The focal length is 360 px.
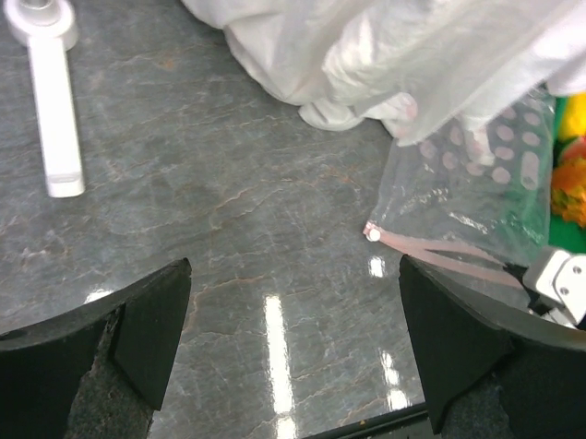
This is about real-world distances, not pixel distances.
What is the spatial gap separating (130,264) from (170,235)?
48 mm

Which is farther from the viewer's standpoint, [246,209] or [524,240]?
[524,240]

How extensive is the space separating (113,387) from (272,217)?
349 mm

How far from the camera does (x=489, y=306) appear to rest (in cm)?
9.7

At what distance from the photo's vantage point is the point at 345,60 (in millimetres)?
265

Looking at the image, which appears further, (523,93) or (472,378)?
(523,93)

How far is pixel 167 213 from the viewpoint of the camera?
1.278 ft

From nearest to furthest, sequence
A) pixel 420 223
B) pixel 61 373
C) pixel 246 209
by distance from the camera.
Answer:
pixel 61 373, pixel 246 209, pixel 420 223

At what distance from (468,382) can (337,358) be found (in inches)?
14.28

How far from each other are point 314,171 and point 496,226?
12.49 inches

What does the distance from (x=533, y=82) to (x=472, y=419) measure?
267mm

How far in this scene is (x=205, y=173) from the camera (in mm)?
412

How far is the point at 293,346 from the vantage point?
1.352 ft

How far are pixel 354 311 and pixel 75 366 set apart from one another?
1.325ft

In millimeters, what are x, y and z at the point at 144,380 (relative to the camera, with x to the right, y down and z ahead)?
(-43, 46, 104)

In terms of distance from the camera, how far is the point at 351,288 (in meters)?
0.452

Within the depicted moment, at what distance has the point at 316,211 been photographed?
45.4cm

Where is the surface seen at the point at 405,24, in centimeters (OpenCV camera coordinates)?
(7.3, -12.6, 23.1)

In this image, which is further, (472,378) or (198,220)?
(198,220)

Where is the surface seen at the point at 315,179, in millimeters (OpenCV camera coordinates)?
(28, -51, 462)

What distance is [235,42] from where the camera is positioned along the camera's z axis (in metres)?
0.407

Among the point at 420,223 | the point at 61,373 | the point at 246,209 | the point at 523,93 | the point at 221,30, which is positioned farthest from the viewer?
the point at 420,223

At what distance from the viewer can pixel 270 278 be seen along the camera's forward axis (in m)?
0.418
